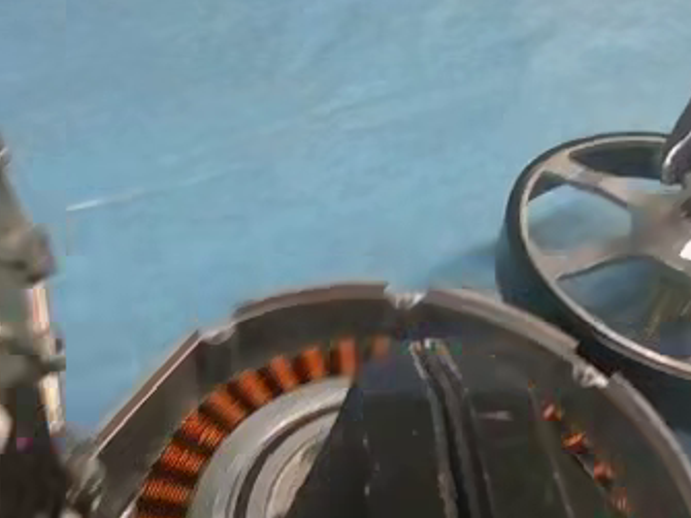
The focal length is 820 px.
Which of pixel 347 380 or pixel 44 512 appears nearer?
pixel 44 512

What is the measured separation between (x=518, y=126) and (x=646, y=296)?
8.9 cm

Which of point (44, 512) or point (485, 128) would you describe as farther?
point (485, 128)

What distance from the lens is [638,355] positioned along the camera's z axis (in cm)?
15.3

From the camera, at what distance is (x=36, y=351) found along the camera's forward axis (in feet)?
0.392

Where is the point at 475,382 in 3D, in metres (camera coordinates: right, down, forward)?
(0.013, 0.012, 0.081)

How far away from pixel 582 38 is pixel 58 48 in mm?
186

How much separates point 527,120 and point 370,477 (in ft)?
0.692

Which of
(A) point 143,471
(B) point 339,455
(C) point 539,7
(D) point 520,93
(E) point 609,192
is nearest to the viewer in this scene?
(B) point 339,455

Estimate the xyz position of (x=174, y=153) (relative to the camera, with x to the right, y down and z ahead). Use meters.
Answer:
(-0.049, -0.030, 0.234)

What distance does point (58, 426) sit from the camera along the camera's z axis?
11.5 cm

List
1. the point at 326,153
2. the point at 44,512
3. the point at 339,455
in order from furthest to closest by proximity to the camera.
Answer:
the point at 326,153
the point at 44,512
the point at 339,455

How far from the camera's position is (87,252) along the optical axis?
0.660 feet

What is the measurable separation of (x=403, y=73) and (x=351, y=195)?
7.0cm

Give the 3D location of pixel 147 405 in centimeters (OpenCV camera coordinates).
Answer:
(-3.2, 2.4, 13.1)

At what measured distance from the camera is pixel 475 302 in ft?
0.491

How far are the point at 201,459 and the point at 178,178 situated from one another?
11.4 cm

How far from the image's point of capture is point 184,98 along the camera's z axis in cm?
25.7

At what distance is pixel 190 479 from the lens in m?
0.126

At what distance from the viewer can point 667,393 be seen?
0.506 feet

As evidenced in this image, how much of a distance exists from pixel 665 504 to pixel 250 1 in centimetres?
24.3

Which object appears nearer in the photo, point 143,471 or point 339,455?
point 339,455

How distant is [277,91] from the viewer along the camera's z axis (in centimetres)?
26.2
